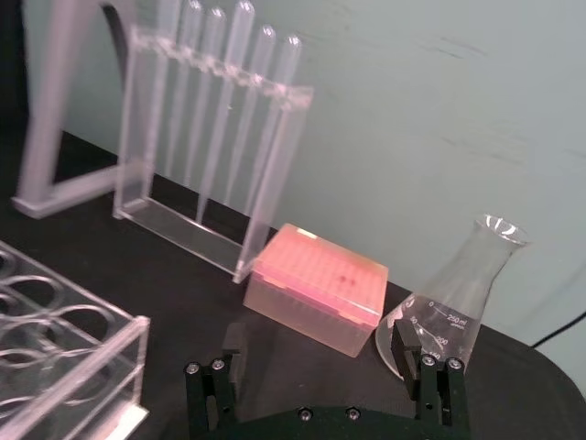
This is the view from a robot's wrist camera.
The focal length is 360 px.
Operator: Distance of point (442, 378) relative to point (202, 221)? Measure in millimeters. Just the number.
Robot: 338
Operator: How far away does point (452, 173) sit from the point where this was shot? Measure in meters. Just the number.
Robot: 0.64
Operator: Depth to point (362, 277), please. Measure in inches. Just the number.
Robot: 13
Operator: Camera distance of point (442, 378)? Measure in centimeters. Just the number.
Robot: 13
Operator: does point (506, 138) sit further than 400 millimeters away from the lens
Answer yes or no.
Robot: Yes
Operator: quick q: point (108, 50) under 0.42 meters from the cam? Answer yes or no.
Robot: No
